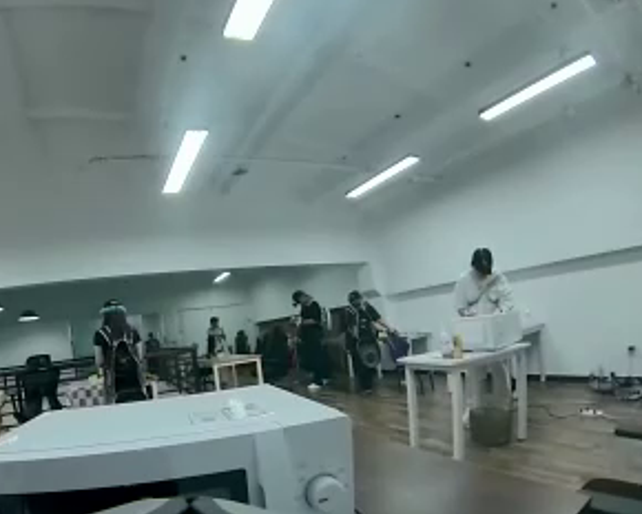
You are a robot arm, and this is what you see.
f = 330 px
The real-world distance between the surface at 461,165 and the surface at 443,311 is approximately 2.09 m.
The real-world distance between the surface at 264,89 and the surface at 499,441 is approximately 3.86 m.
The Euclidean distance from the surface at 222,280 to the surface at 406,426 measures 3.50 m.
